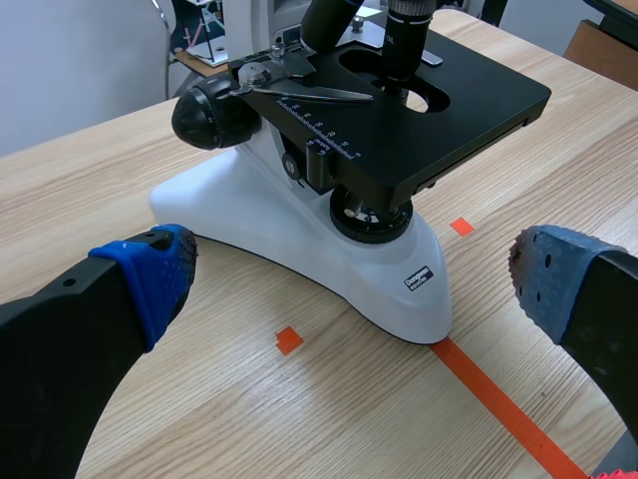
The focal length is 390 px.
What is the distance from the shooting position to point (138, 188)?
430mm

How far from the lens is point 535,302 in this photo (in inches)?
4.20

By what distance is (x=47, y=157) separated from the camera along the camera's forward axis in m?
0.457

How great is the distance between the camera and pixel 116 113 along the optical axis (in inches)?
51.80

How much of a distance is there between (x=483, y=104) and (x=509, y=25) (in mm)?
2125

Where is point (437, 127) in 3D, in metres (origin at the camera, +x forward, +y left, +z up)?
(0.202, -0.059, 0.062)

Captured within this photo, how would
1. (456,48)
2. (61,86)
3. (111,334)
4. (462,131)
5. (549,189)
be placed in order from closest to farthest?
(111,334), (462,131), (456,48), (549,189), (61,86)

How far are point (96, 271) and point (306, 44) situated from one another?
0.212m

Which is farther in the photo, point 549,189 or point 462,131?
point 549,189

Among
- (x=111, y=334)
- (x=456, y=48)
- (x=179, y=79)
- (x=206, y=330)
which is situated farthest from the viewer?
(x=179, y=79)

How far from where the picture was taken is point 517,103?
21.6cm

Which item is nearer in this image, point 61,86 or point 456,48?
point 456,48

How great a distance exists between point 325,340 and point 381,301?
0.210ft

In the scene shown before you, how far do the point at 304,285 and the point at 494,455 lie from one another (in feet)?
0.643

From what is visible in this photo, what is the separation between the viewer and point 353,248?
299mm

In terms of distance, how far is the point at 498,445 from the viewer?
0.279m

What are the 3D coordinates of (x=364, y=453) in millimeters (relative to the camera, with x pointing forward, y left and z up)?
(274, -29, -145)

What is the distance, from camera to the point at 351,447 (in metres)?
0.276

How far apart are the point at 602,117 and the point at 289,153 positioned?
0.507 meters

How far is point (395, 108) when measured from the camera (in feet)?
0.691

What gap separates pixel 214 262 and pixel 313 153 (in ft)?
0.686

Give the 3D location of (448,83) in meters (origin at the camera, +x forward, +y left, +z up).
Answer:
(0.226, -0.073, 0.095)

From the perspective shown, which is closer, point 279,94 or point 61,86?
point 279,94
